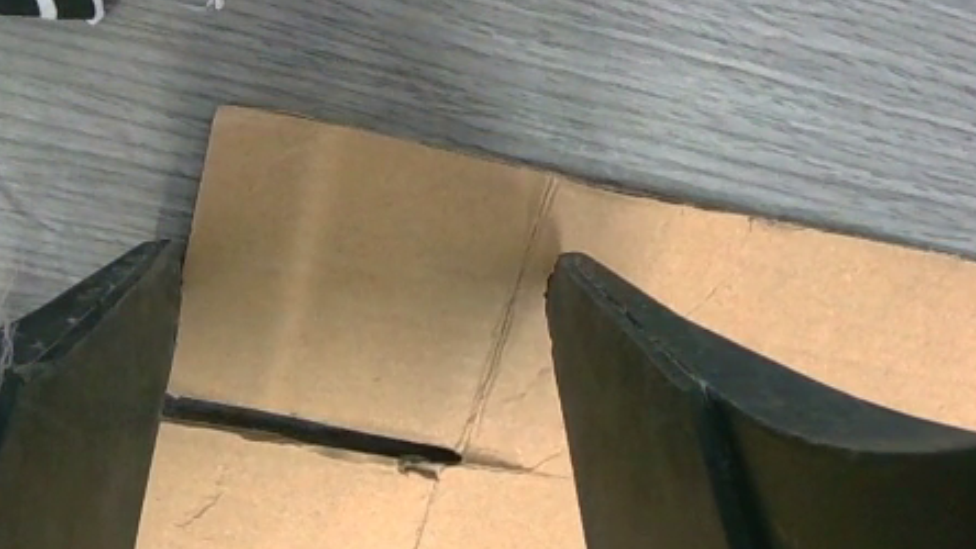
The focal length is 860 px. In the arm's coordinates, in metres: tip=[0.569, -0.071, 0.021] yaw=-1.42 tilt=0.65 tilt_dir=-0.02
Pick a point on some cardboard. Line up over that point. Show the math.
Cardboard: pixel (370, 269)
Where the gripper would land: (353, 248)
Offset right in the image ≈ 0.003 m
Offset up in the image ≈ -0.003 m
Image right, in the arm's axes = (cos(yaw), sin(yaw)) = (cos(-1.42), sin(-1.42)) = (0.150, -0.989)
Image up, in the arm's axes = (-sin(yaw), cos(yaw)) = (0.989, 0.150)
Move = offset right × image right + offset up × image up = 0.003 × (0.150, -0.989) + (-0.003) × (0.989, 0.150) = (-0.003, -0.003) m
Goal = tip + move = (0.569, -0.071) + (-0.003, -0.003) = (0.566, -0.074) m
Length of the move = √((-0.003)² + (-0.003)²) = 0.004 m
Lined up before the move (within 0.02 m)? 0.004 < 0.02, so yes
